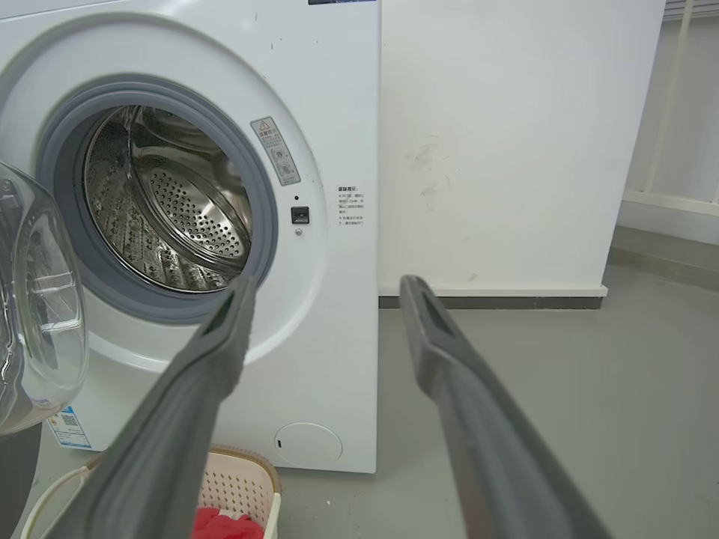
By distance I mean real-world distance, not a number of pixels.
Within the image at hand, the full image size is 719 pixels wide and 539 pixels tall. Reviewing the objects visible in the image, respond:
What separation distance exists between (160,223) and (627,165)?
1195 mm

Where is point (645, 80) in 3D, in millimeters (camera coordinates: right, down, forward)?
(689, -456, 930)

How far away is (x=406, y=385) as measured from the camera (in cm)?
88.2

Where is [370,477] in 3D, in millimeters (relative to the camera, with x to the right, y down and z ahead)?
(18, 376, 672)

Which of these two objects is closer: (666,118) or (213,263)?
(213,263)

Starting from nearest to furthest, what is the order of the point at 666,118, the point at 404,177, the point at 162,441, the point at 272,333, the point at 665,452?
the point at 162,441 < the point at 272,333 < the point at 665,452 < the point at 404,177 < the point at 666,118

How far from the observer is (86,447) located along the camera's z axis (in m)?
0.65

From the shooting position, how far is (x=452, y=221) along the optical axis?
1068 millimetres

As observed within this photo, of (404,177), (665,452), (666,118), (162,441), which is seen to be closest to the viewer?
(162,441)

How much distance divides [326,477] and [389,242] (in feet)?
2.12

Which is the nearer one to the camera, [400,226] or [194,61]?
[194,61]

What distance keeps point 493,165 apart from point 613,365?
575mm

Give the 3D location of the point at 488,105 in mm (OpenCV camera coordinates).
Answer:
(318, -408, 948)

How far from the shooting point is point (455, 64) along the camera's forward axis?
0.91 meters

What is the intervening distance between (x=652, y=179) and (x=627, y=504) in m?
1.16

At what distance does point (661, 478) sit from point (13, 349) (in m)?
0.95

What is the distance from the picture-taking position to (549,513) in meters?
0.06

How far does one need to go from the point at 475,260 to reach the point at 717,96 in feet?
3.06

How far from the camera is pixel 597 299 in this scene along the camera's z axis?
3.834 ft

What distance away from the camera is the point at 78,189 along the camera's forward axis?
1.662ft

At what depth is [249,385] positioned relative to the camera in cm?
56.1

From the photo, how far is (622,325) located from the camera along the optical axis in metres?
1.10

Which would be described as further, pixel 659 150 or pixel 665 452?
pixel 659 150
